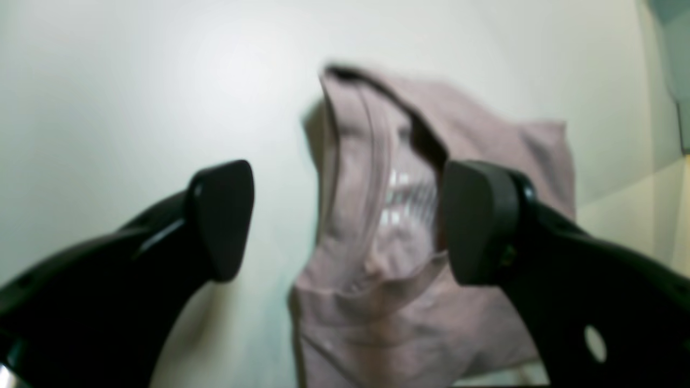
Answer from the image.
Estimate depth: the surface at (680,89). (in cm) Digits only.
48.3
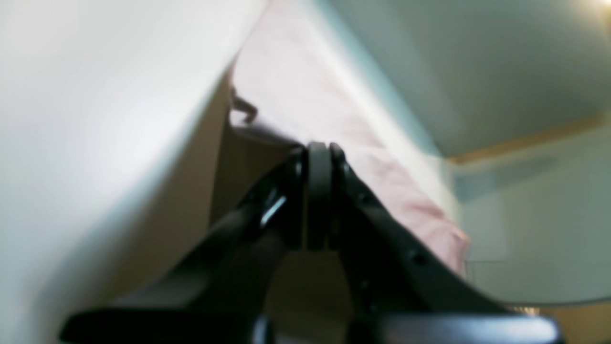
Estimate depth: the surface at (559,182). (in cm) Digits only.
65.0
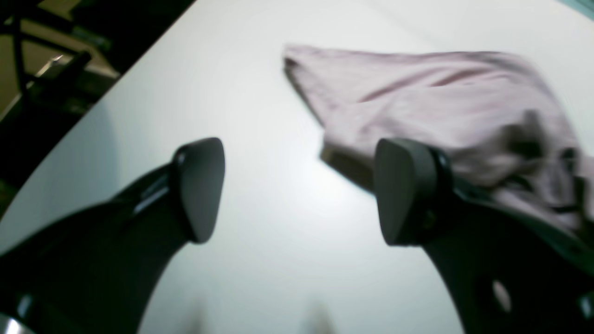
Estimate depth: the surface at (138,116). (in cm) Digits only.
29.2
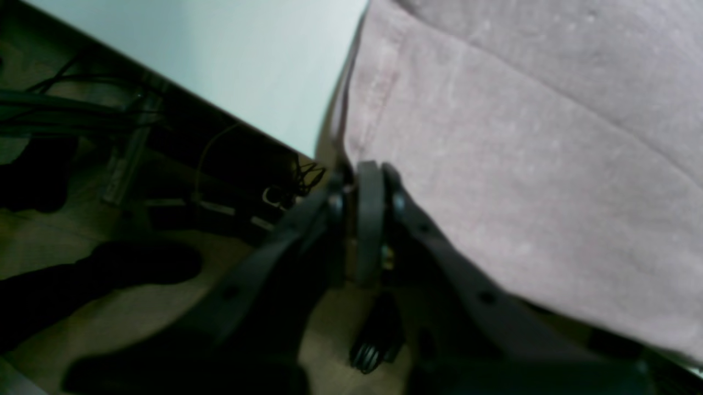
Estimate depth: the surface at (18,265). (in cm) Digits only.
77.1
